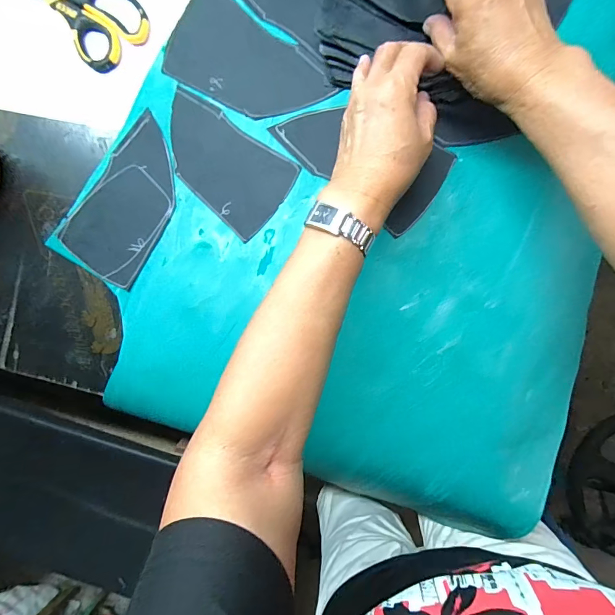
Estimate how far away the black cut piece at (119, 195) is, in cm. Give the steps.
Endpoints: (163, 134), (80, 261)
Physical size ≈ 16.3 cm
Apparent size = √((163 − 80)² + (261 − 134)²) = 152 px
Focal length ≈ 360 px
Depth = focal length × physical size / apparent size = 360 × 16.3 / 152 = 38.6 cm
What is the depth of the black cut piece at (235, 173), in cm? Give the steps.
Endpoints: (172, 104), (291, 189)
Physical size ≈ 15.5 cm
Apparent size = √((291 − 172)² + (189 − 104)²) = 146 px
Depth = focal length × physical size / apparent size = 360 × 15.5 / 146 = 38.2 cm
